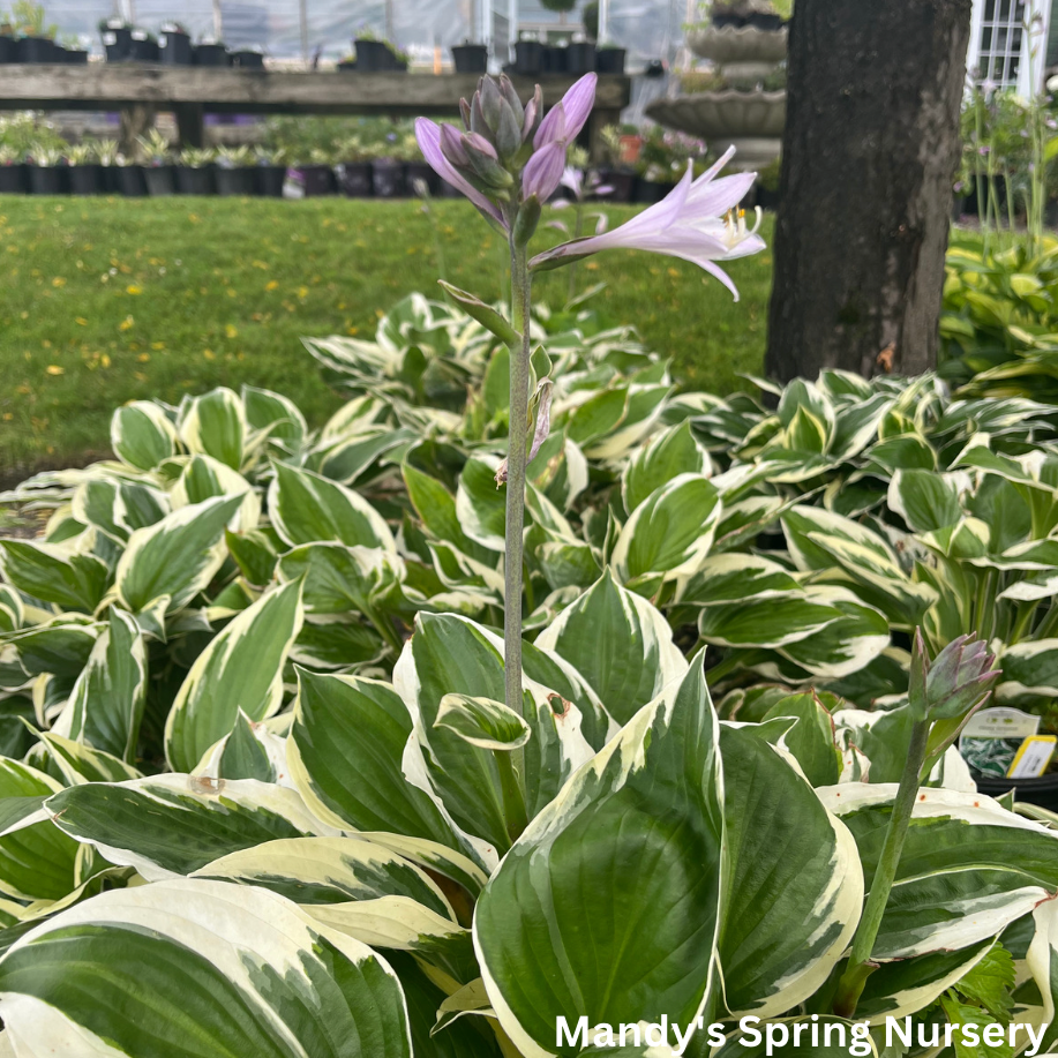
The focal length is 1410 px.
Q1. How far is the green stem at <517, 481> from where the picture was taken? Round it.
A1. 52 cm

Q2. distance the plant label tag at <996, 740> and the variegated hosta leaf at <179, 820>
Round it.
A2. 63 cm

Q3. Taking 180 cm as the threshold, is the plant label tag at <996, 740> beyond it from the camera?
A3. no

